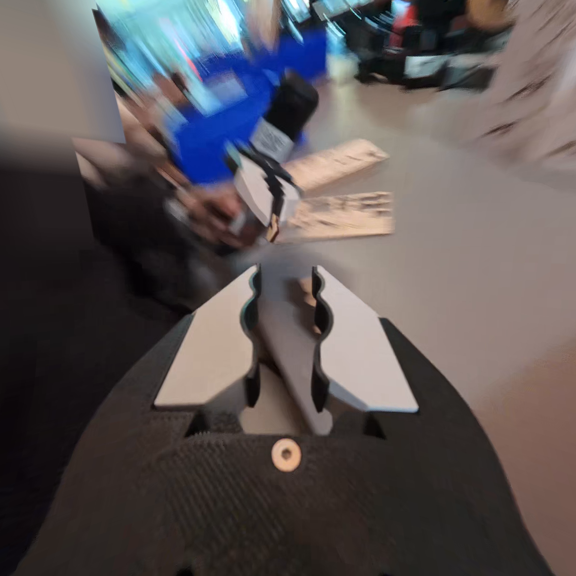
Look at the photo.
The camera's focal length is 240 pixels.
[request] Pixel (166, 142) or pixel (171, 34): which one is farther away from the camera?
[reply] pixel (171, 34)
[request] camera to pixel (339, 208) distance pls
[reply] 0.363 meters
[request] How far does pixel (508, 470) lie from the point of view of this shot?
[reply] 0.156 meters
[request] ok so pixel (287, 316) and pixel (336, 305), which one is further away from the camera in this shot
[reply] pixel (287, 316)
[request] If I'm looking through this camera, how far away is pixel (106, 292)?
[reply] 0.254 meters
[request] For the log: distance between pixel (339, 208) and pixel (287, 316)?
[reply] 0.195 meters
